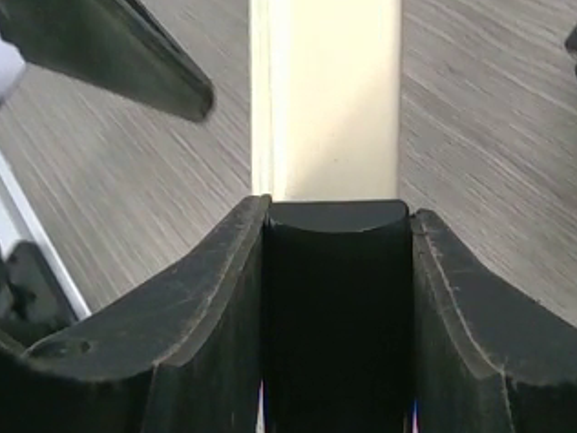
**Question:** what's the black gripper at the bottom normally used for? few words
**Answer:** grasping and holding objects

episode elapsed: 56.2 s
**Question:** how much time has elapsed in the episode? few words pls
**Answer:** 56.2 s

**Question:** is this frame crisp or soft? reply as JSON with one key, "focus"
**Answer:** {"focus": "soft"}

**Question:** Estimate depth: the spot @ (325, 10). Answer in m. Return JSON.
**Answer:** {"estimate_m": 0.120}

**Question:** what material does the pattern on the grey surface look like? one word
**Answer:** Wood

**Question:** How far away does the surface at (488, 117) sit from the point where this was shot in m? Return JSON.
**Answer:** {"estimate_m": 0.324}

